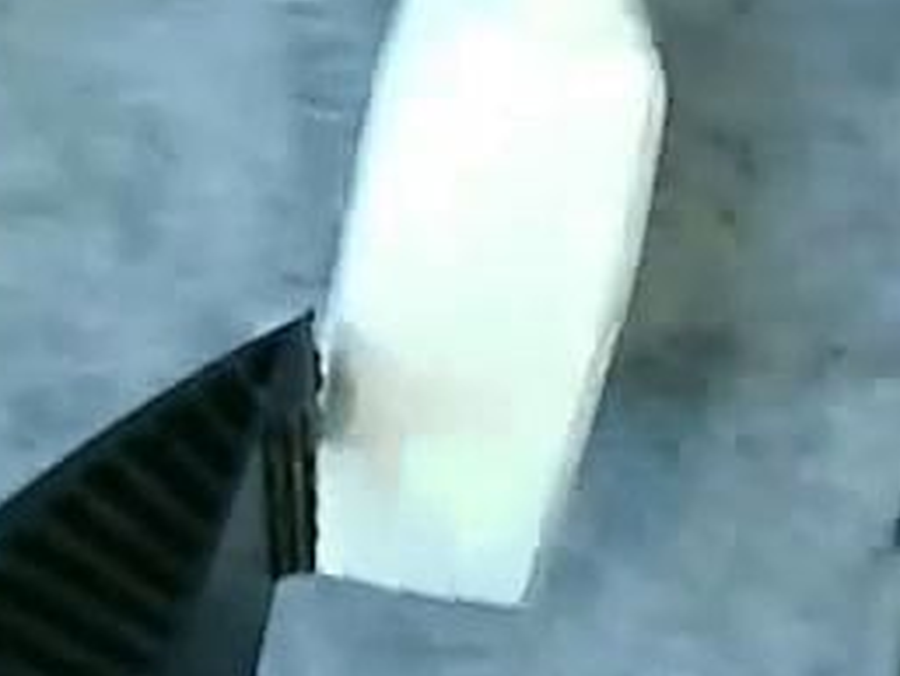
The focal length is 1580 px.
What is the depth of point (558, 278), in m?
0.120
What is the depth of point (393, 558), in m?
0.131
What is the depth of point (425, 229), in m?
0.120
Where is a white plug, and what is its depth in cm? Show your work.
Pixel: (513, 138)
Edges: (351, 210), (635, 269)
Apparent size = √((635 − 351)² + (269 − 210)²) = 290 px
Real size ≈ 2.2 cm
Depth = focal length × real size ÷ apparent size = 1580 × 2.2 ÷ 290 = 12.0 cm
